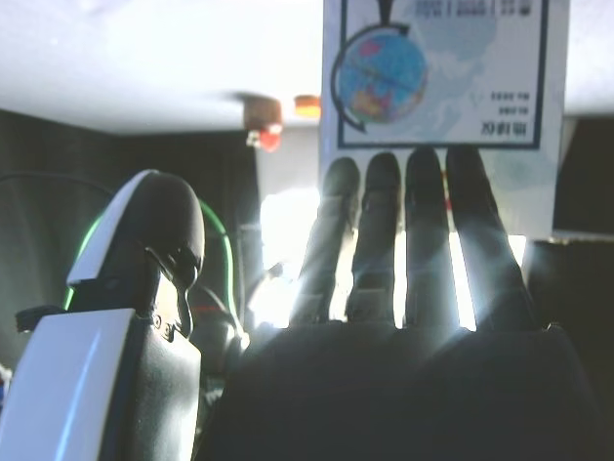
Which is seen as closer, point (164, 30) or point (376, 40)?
point (376, 40)

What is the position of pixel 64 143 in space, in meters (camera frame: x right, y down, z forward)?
(-0.585, -0.211, 0.759)

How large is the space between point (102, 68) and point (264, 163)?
0.434 meters

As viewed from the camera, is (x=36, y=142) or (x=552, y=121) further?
(x=36, y=142)

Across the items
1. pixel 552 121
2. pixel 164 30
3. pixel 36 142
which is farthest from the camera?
pixel 36 142

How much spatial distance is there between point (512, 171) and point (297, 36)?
23.9 centimetres

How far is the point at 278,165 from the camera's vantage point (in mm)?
790

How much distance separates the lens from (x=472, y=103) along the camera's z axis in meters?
0.182

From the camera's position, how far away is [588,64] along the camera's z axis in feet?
1.018

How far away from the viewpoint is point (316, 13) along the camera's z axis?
260mm

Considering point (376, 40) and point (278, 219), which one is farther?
point (278, 219)

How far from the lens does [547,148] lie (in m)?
0.176

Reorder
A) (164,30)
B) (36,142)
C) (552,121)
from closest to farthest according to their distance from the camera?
1. (552,121)
2. (164,30)
3. (36,142)

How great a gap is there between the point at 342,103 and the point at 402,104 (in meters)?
0.039

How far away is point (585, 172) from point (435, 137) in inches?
25.05

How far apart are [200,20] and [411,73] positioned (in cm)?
20.0

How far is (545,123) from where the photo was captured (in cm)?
17.5

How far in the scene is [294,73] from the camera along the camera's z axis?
0.399 m

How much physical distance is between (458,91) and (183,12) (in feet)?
0.764

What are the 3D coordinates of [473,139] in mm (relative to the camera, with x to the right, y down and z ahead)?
(103, -57, 183)

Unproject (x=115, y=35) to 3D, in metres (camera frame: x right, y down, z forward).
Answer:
(-0.187, -0.190, 0.304)

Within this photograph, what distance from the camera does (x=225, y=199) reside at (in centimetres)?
85.2

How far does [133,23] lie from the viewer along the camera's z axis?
27.9cm
